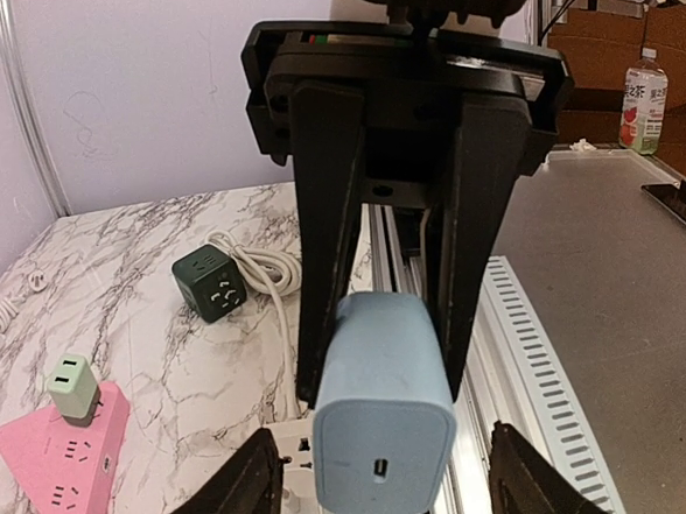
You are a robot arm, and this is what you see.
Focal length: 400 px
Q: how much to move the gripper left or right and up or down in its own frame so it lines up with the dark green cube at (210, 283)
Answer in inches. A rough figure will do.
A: Left 7 in, down 4 in
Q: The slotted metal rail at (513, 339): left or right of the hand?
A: Right
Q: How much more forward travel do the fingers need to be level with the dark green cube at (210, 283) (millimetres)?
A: Approx. 253 mm
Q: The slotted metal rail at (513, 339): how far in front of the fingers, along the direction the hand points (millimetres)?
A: Approx. 205 mm
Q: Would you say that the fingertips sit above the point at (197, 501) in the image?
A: Yes
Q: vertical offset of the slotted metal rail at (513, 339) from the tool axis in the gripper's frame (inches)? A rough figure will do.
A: Down 5 in
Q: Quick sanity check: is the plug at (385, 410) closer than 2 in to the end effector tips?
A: Yes
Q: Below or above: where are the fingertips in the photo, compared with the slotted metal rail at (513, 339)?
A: Below
